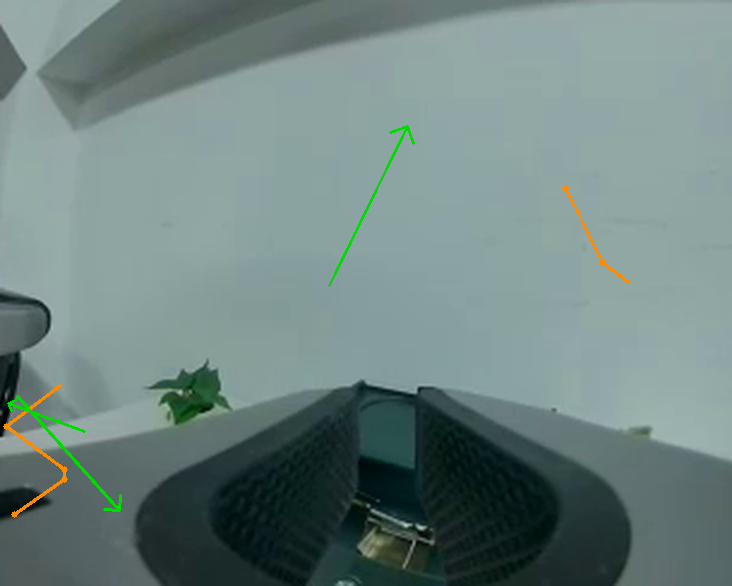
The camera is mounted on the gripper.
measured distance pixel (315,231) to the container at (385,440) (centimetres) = 29.2
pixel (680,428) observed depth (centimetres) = 33.2
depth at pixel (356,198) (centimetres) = 47.6
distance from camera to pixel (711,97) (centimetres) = 26.7
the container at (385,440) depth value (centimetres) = 36.7
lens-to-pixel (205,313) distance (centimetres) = 63.5
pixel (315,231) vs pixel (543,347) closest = pixel (543,347)
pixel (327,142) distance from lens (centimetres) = 48.8
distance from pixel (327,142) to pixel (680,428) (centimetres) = 58.4
